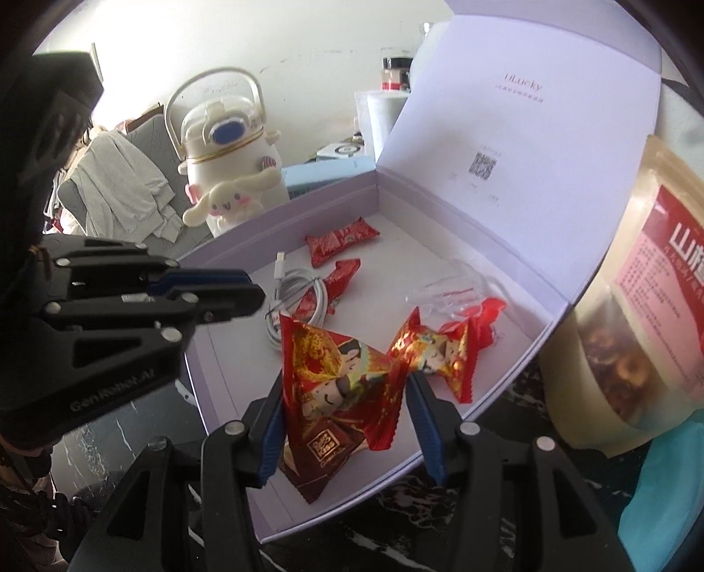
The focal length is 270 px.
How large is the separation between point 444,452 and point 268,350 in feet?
0.52

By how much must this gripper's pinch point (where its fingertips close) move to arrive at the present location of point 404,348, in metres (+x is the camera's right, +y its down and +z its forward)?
(0.031, -0.011, 0.027)

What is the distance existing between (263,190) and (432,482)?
0.24 m

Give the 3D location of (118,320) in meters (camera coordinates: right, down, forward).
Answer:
(-0.076, 0.005, 0.064)

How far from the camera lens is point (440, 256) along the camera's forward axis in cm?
22.9

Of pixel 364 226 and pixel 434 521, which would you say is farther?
pixel 364 226

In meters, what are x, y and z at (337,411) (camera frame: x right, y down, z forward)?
(-0.004, 0.038, 0.090)

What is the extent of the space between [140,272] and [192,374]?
6.5 cm

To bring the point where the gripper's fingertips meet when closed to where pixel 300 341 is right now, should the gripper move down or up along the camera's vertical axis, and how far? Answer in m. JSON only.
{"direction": "up", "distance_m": 0.023}

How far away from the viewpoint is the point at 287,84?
1.370 feet

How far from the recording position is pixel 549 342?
0.15m

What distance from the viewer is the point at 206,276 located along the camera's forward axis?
0.375 feet

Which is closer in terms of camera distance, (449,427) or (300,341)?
(449,427)

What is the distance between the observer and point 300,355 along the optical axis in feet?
0.31

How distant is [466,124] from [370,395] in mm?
207

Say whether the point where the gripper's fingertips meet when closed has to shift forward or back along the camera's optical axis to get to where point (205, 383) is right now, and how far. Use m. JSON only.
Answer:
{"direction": "forward", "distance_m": 0.019}

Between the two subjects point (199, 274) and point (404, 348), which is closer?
point (199, 274)

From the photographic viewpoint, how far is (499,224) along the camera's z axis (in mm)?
164

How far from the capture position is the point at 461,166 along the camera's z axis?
6.99 inches

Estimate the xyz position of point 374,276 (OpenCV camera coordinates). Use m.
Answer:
(0.020, -0.023, 0.227)

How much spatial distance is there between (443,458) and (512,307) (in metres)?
0.15

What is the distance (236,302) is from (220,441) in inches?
2.66

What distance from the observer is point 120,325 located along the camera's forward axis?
0.07m

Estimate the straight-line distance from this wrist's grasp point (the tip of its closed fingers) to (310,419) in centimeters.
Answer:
4.3

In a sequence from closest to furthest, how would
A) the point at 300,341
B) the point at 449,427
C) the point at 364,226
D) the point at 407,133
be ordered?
the point at 449,427
the point at 300,341
the point at 407,133
the point at 364,226

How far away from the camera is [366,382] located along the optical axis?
0.09 meters

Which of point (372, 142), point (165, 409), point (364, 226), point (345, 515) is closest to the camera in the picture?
point (345, 515)
